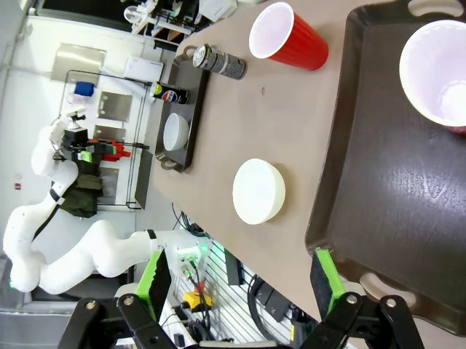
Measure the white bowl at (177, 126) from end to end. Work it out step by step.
Physical size ≈ 10.0 cm
Edge pixels: (173, 150), (179, 115)
Size in the image = sqrt((179 - 173)^2 + (150 - 115)^2) = 36 px
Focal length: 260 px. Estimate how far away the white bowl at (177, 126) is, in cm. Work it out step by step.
Depth = focal length * physical size / size in the image = 260 * 10.0 / 36 = 72.2 cm
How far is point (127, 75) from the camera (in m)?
3.52
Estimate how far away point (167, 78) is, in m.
3.72
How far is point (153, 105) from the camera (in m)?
3.88
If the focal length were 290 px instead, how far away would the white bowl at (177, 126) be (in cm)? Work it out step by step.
Depth = focal length * physical size / size in the image = 290 * 10.0 / 36 = 80.6 cm
